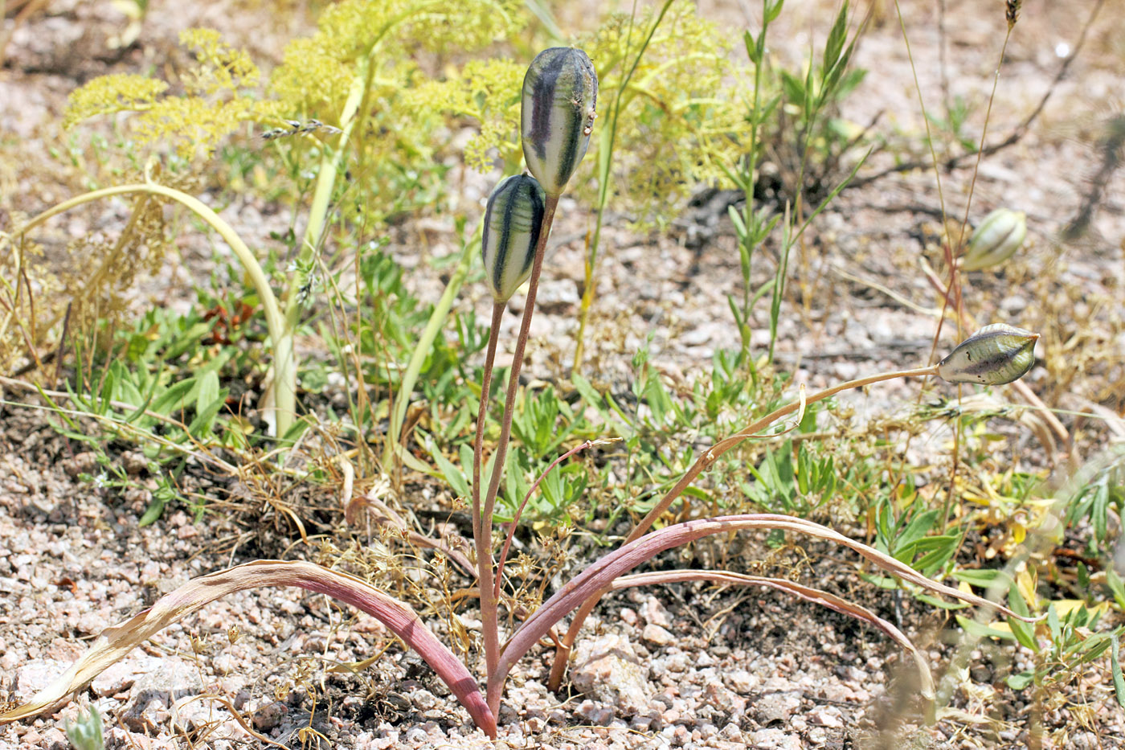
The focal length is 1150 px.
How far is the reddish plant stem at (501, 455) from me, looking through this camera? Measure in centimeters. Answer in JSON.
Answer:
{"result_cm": 23.6}
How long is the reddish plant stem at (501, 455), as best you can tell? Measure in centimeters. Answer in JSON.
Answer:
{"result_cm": 10.4}
